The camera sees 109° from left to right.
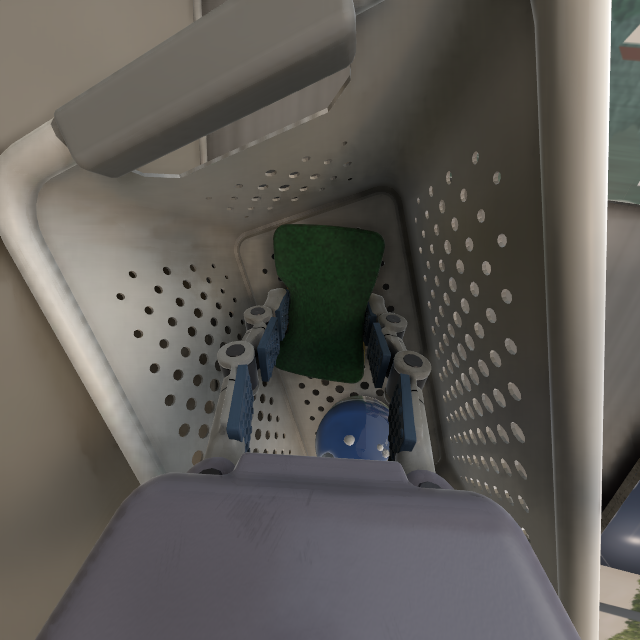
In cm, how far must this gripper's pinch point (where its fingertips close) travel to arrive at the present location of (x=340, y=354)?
2.5

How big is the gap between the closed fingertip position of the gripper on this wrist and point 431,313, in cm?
6.8

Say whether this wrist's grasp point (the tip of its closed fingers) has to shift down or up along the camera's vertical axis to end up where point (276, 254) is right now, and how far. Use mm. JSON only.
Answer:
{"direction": "up", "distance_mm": 39}

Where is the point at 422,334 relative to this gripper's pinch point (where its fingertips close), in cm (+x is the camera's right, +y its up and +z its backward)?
(7.2, -1.1, -2.6)

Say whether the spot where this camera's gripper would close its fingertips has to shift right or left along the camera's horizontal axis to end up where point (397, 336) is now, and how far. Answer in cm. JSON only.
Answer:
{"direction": "right", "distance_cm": 3.8}

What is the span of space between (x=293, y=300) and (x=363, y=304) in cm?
4.3

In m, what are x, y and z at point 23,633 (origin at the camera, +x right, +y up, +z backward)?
(-0.130, -0.138, -0.100)

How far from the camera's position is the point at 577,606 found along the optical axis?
7.3 centimetres

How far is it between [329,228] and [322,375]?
0.301 feet

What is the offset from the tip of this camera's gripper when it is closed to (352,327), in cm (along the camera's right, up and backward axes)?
(1.7, -0.5, 0.3)

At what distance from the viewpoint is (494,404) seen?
94 mm

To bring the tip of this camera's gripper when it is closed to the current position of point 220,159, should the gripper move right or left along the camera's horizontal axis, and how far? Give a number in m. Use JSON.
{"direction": "left", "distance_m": 0.040}

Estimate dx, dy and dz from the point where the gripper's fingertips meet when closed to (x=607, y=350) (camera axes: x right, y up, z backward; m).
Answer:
(0.186, -0.020, -0.009)

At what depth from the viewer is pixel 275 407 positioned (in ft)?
0.619

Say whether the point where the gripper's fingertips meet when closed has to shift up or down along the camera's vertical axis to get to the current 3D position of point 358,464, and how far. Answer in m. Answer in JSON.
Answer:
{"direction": "down", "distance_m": 0.033}

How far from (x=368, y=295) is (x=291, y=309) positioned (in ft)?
0.159

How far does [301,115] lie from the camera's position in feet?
0.470

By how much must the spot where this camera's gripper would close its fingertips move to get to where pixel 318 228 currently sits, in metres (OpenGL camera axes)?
(-0.004, 0.051, 0.013)

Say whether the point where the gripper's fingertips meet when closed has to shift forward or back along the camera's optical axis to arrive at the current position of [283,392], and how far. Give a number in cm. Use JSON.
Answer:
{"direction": "forward", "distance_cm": 6.1}

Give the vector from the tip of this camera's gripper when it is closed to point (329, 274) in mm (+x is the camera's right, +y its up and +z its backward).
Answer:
(3, 26, 8)
